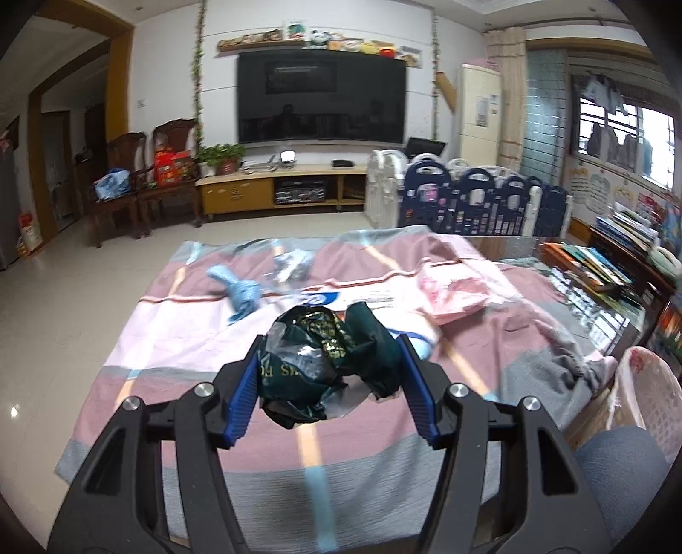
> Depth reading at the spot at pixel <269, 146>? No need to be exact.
2.2 m
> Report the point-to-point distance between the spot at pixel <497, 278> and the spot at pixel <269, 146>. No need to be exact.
2.4 m
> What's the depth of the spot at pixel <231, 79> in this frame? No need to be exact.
1.8 m
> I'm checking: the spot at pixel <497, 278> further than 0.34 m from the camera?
yes
